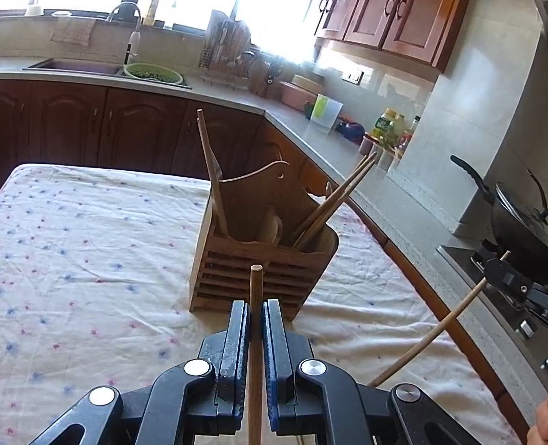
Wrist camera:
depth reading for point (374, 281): 56.1 cm
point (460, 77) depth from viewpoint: 83.0 cm
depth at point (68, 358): 23.2 cm
